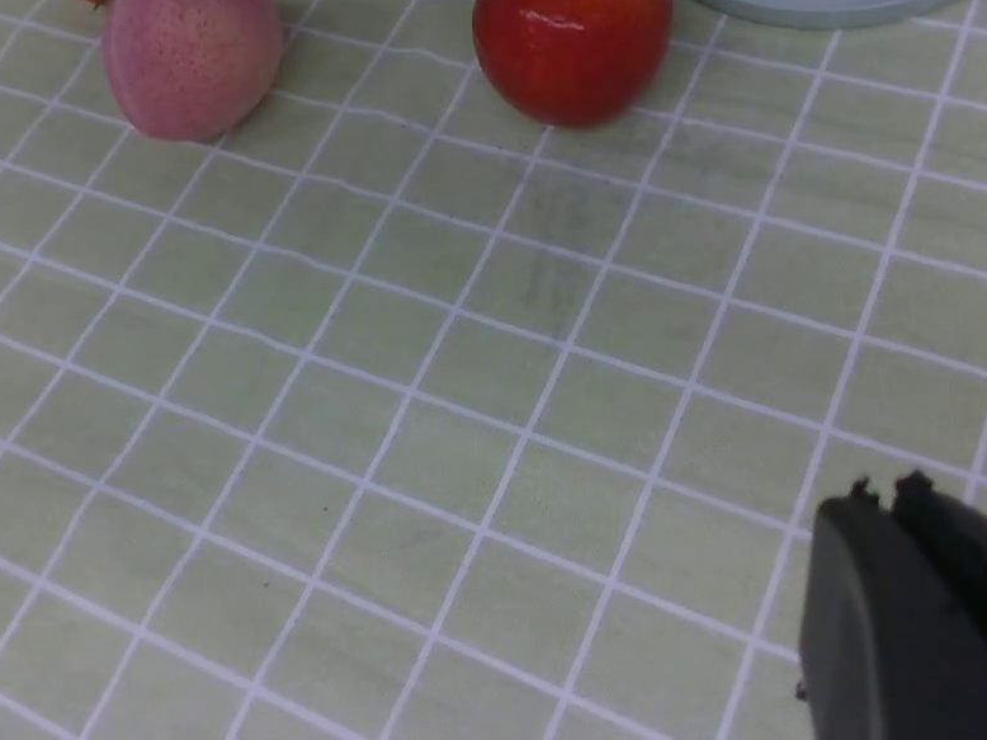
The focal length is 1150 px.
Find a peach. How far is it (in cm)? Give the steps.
Position in the image: (192, 43)
Edge pixels: (102, 45), (282, 45)
Span in pixels = 282 - 102 = 180 px
Physical span ≈ 7.6 cm
Distance = focal length × physical span / span in pixels = 1150 × 7.6 / 180 = 48.6 cm
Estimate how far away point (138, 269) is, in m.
0.500
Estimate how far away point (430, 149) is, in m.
0.504
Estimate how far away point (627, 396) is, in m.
0.422
